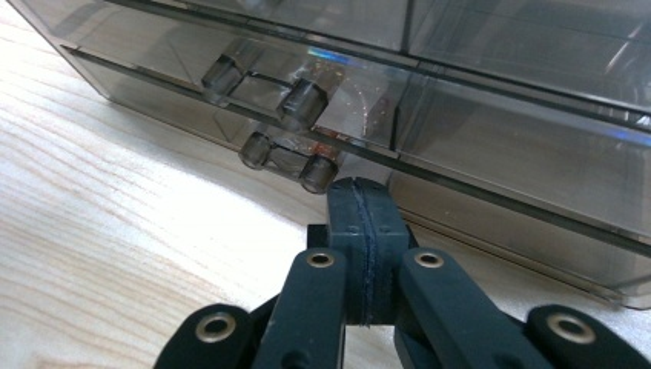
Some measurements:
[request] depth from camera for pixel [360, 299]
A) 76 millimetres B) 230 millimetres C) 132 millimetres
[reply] A
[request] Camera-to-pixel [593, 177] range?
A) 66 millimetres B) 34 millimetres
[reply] A
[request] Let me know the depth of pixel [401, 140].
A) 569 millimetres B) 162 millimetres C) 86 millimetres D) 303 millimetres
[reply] C
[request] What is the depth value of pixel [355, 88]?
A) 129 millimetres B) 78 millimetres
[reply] B
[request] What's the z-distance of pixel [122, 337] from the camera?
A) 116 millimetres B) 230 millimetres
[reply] A
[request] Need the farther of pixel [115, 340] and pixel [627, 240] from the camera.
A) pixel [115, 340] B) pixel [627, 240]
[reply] A
